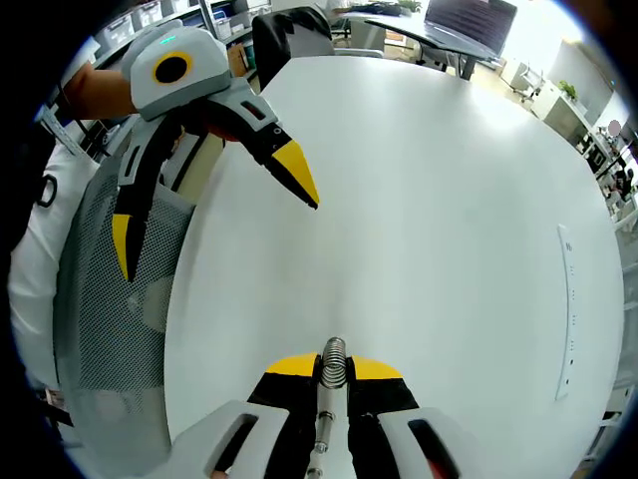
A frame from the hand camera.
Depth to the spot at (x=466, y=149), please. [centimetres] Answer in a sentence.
From where the picture was taken, the spot at (x=466, y=149) is about 24.5cm away.
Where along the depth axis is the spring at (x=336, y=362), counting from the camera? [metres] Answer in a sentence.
The depth of the spring at (x=336, y=362) is 0.102m.
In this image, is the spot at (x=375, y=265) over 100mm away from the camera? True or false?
True.
